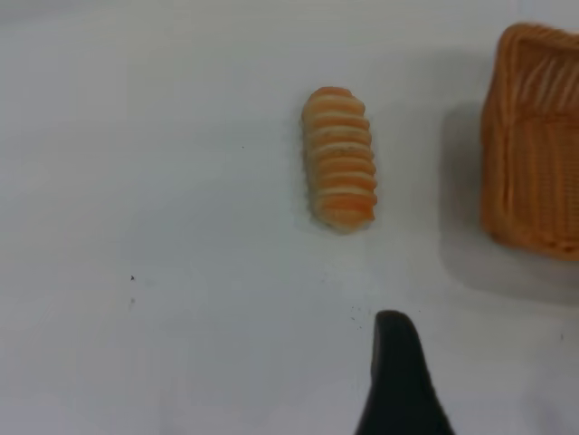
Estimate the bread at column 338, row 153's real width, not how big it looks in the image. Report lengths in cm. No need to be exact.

6

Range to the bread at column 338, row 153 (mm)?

499

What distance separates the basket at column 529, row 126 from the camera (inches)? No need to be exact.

22

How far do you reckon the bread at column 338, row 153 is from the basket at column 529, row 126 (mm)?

202

